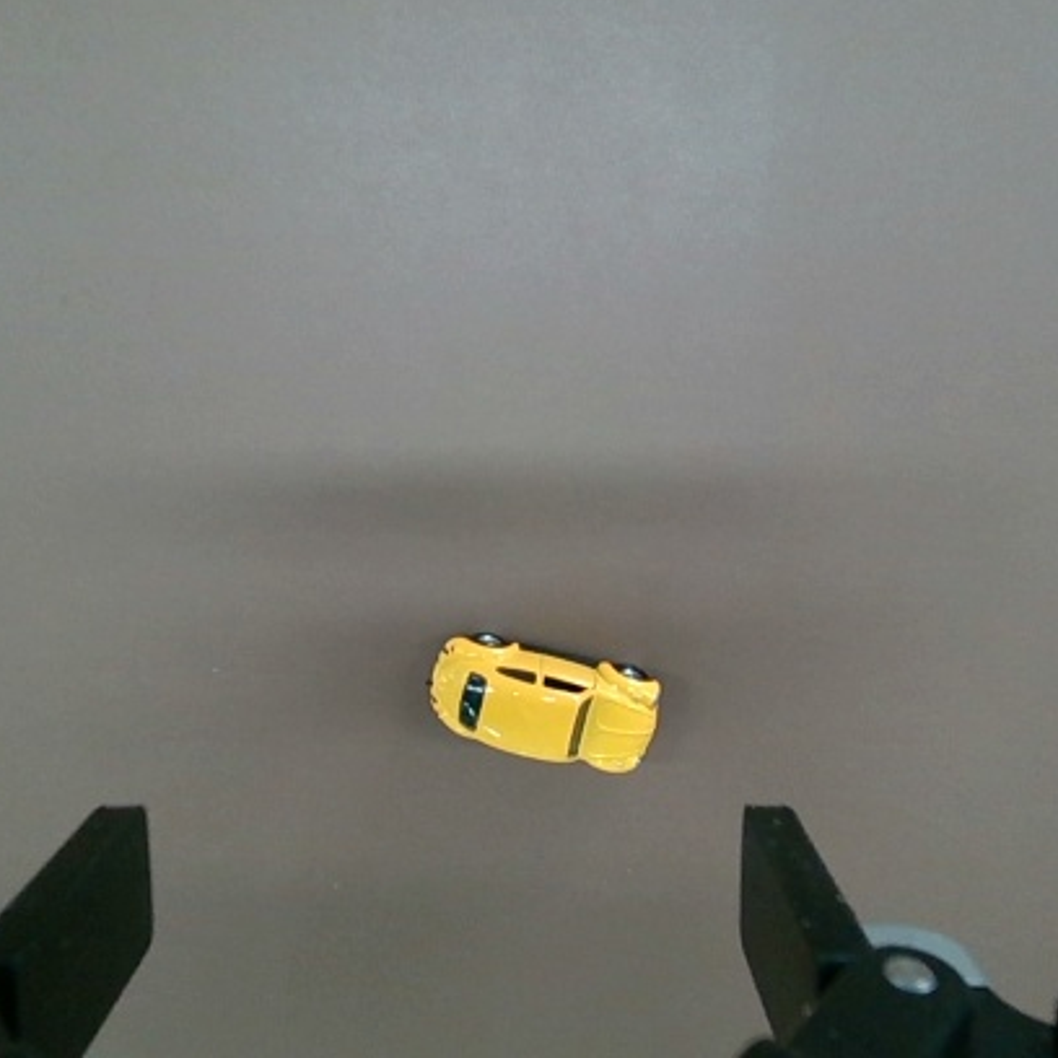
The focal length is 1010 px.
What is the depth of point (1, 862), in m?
0.503
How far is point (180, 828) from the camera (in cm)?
49.7
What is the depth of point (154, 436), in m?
0.467
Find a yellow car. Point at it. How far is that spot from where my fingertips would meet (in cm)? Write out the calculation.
Where the fingertips would meet: at (448, 826), depth ≈ 16.4 cm
Yellow car: at (530, 701), depth ≈ 44.4 cm
Forward = object depth - fingertip depth = 44.4 - 16.4 = 28.0 cm
Right of the fingertips ≈ 1.9 cm
Down from the fingertips ≈ 5.0 cm
Straight-line distance = √(forward² + right² + down²) = √(28.0² + 1.9² + 5.0²) = 28.5 cm
